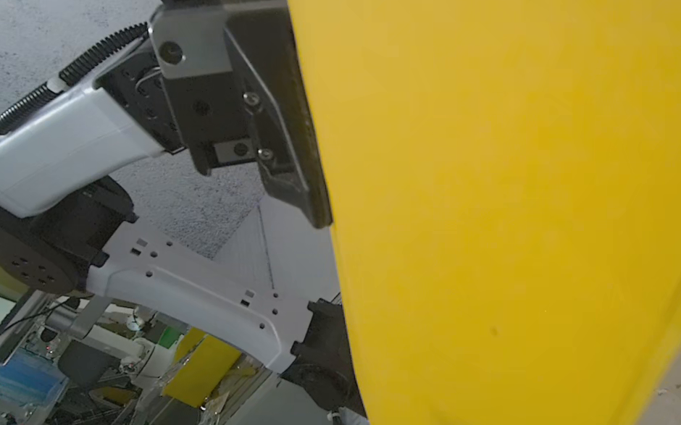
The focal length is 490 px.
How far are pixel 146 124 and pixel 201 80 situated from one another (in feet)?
0.535

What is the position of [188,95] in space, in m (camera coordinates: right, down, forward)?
(-0.054, -0.042, 0.202)

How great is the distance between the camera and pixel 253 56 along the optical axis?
0.152 m

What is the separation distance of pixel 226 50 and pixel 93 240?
344 mm

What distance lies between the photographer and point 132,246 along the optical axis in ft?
1.591

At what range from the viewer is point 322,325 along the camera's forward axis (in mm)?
511

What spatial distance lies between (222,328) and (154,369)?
3.011 feet

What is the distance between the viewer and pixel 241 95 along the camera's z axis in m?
0.184

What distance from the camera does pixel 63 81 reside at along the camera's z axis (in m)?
0.347

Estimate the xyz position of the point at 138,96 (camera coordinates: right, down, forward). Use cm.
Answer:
(-11.5, -6.5, 32.5)

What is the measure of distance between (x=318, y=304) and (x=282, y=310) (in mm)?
35

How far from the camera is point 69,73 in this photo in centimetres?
34.3

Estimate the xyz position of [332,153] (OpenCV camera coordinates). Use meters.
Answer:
(-0.001, -0.011, 0.097)

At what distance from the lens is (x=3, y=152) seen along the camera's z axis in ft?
1.298

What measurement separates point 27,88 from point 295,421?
0.531 m

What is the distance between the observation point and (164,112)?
329 mm

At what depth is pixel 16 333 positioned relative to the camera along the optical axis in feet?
2.943
